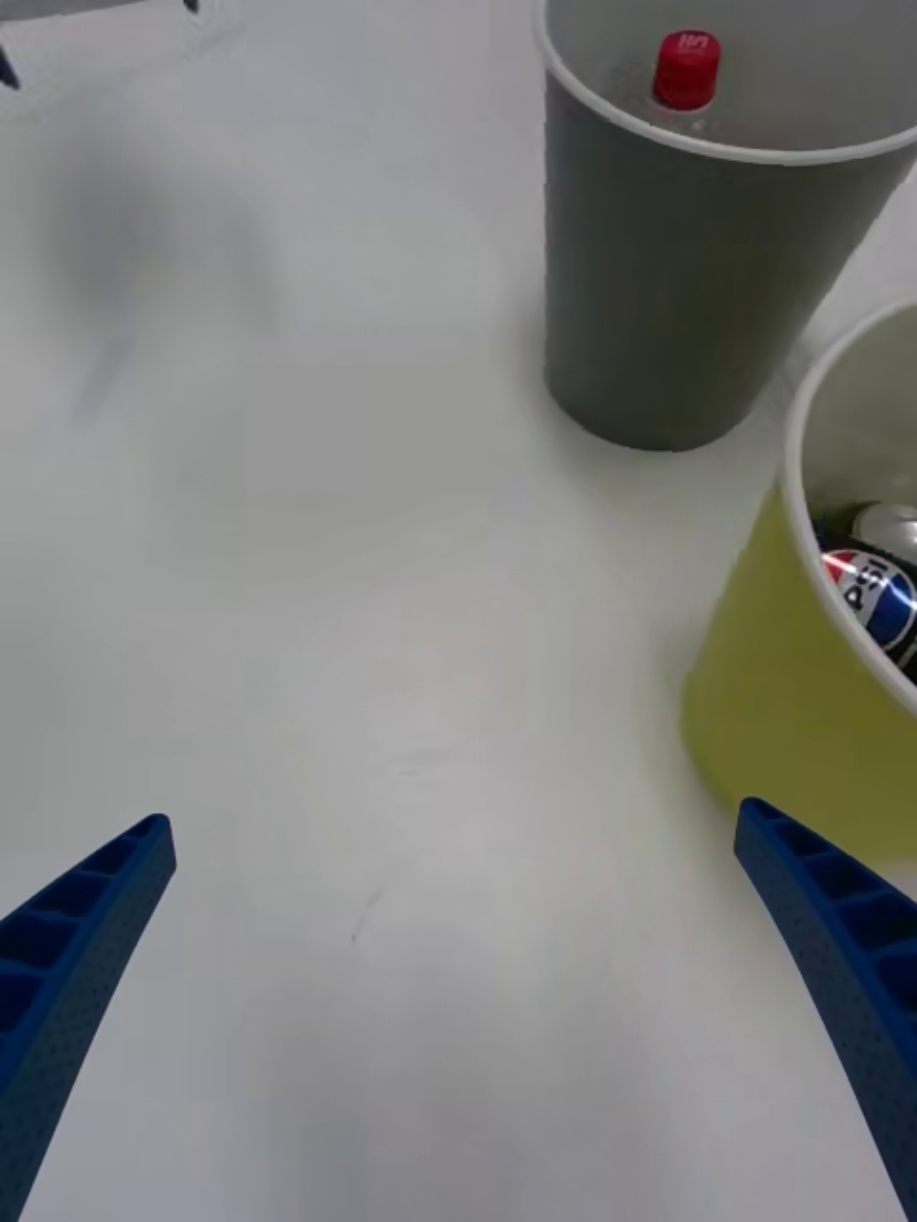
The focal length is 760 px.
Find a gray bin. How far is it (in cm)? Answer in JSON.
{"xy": [688, 268], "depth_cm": 37.1}
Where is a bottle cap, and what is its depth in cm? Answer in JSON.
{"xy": [688, 69], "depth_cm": 36.8}
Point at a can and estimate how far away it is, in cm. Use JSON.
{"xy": [874, 594], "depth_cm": 32.7}
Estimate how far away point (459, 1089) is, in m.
0.36
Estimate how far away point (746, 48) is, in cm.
43.3
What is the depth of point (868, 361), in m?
0.28
